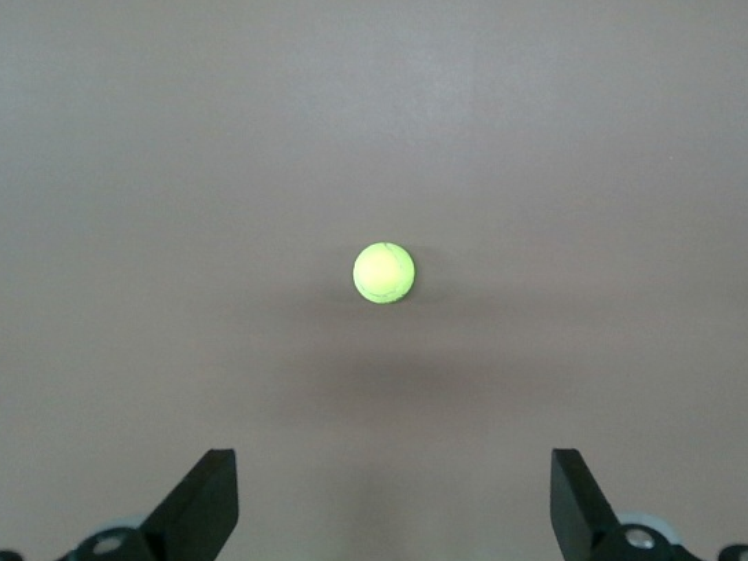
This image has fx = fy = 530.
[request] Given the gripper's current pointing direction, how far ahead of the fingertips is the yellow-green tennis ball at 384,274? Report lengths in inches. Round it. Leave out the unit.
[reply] 16
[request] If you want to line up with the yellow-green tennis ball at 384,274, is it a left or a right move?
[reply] left
